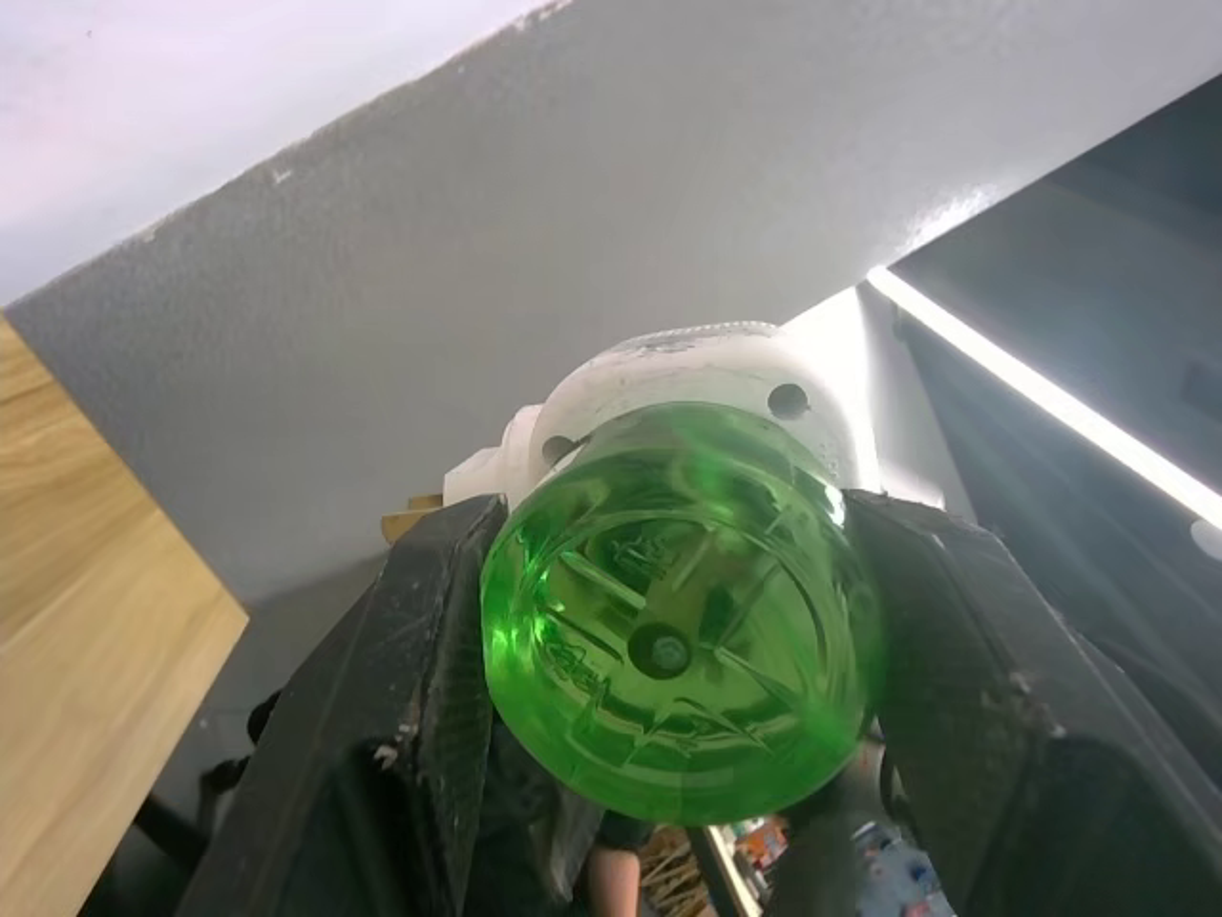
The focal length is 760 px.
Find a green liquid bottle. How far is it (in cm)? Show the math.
Pixel: (680, 619)
Opposite edges: (484, 626), (873, 602)
Apparent span = √((873 − 484)² + (626 − 602)²) = 390 px
Real span ≈ 4.2 cm
Depth = focal length × real span ÷ apparent span = 760 × 4.2 ÷ 390 = 8.2 cm
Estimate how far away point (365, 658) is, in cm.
6.6
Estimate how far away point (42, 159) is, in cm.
48.4
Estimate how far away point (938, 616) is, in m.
0.070
